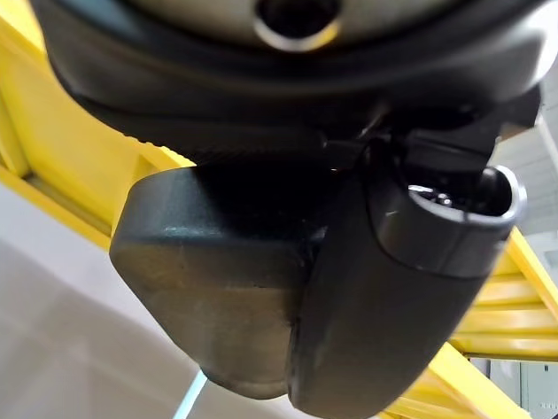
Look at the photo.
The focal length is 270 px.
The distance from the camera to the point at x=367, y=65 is 50 mm.
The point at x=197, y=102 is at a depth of 58 mm.
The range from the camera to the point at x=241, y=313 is 91 mm.
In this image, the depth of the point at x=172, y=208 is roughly 82 mm.
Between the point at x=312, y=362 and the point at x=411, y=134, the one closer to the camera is the point at x=411, y=134.
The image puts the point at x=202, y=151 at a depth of 70 mm.
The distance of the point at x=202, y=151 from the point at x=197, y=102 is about 15 mm.
